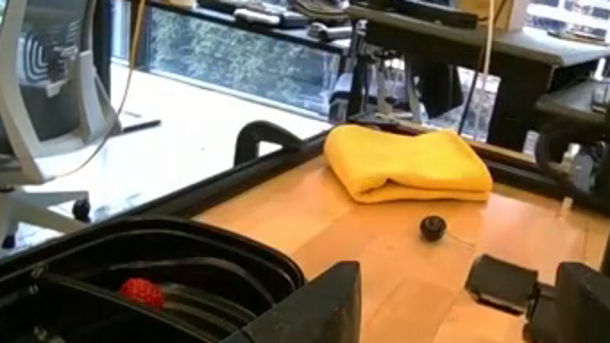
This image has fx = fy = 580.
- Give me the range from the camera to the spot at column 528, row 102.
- About 41.9 in.
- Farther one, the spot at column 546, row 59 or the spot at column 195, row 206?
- the spot at column 546, row 59
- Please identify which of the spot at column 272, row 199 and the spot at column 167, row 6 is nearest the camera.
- The spot at column 272, row 199 is in front.
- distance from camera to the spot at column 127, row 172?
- 109.2 in from the camera.
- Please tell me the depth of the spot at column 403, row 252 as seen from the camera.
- Approximately 20.3 in.
